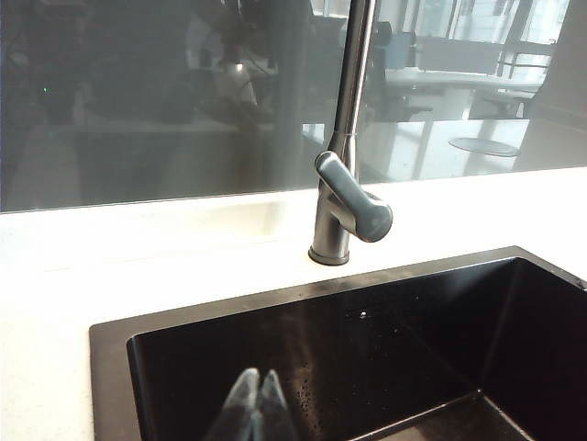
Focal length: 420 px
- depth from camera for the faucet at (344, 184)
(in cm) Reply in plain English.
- In this image, the depth of the faucet at (344, 184) is roughly 35.4 centimetres.
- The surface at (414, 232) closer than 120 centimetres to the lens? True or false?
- true
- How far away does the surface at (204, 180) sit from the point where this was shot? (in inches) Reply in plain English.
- From the viewpoint of this photo, the surface at (204, 180) is 18.0 inches away.
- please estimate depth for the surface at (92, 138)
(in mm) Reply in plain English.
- The camera is separated from the surface at (92, 138) by 391 millimetres.
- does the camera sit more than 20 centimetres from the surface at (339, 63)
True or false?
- true
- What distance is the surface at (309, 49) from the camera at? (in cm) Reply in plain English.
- The surface at (309, 49) lies at roughly 45.1 centimetres from the camera.
